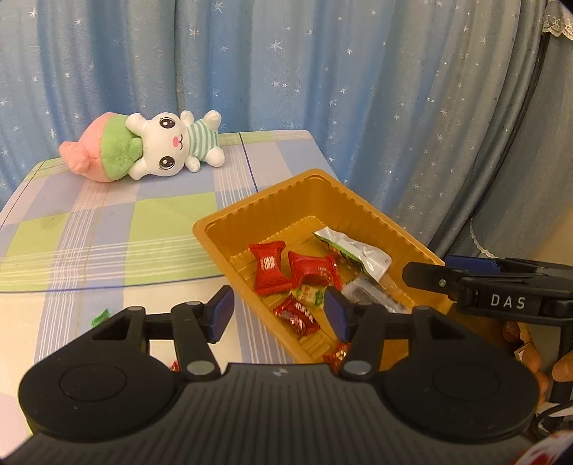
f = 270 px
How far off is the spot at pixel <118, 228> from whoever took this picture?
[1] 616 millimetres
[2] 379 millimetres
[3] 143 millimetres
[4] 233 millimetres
[2]

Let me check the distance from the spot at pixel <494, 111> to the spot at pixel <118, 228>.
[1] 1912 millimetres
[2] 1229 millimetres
[2]

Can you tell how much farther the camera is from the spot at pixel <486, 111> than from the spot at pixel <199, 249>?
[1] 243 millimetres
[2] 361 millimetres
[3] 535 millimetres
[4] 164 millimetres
[2]

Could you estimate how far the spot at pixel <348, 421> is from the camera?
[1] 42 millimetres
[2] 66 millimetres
[1]

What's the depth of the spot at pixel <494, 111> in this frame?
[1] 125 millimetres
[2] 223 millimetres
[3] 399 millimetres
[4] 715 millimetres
[4]

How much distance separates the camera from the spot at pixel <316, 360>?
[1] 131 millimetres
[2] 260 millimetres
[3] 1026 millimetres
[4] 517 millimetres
[2]

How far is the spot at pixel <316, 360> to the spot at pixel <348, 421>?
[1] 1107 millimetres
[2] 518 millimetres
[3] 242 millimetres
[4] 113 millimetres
[3]

